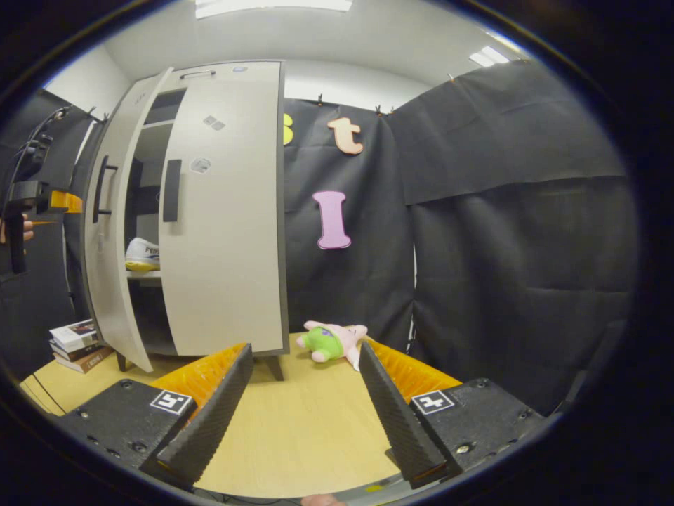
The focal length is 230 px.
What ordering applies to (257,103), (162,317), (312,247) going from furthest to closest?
(312,247), (162,317), (257,103)

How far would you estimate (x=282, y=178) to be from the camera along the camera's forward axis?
1.514 feet

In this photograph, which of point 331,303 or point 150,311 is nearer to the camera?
point 150,311

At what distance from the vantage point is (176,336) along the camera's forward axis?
0.366 m

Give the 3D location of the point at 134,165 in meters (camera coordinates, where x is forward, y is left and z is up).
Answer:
(0.474, 0.671, 0.357)

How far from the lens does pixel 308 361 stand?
60.0cm

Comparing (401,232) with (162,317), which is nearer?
(162,317)

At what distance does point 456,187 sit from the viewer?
0.844m

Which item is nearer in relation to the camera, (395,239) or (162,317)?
(162,317)

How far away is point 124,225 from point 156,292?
0.288 m

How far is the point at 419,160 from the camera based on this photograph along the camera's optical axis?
1.000m

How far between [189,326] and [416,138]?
4.232ft

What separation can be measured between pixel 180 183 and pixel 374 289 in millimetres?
956

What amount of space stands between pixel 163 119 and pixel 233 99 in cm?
37.1

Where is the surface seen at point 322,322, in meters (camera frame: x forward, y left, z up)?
(1.011, 0.060, -0.368)

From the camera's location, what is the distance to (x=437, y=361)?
0.962 m

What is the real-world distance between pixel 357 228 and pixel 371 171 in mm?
350

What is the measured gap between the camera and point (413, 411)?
67 millimetres

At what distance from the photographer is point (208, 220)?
15.38 inches

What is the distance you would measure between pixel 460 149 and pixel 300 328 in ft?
3.858

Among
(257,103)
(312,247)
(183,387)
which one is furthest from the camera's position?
(312,247)

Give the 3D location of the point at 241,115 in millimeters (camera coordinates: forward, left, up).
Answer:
(400, 205, 370)

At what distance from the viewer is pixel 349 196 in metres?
1.026
